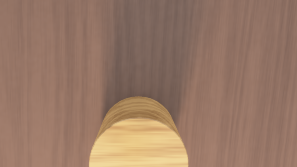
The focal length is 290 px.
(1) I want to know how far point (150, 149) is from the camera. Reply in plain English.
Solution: The camera sees point (150, 149) at a depth of 16.1 centimetres.
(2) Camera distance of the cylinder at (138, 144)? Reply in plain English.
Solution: In camera coordinates, the cylinder at (138, 144) has a depth of 16.0 centimetres.
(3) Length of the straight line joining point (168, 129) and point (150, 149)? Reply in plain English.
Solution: Straight-line distance, point (168, 129) to point (150, 149): 1.5 centimetres.
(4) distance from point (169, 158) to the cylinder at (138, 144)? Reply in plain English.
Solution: The vector from point (169, 158) to the cylinder at (138, 144) has a length of 1.9 centimetres.
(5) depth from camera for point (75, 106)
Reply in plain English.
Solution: By my estimate, point (75, 106) is 21.7 centimetres from the camera.
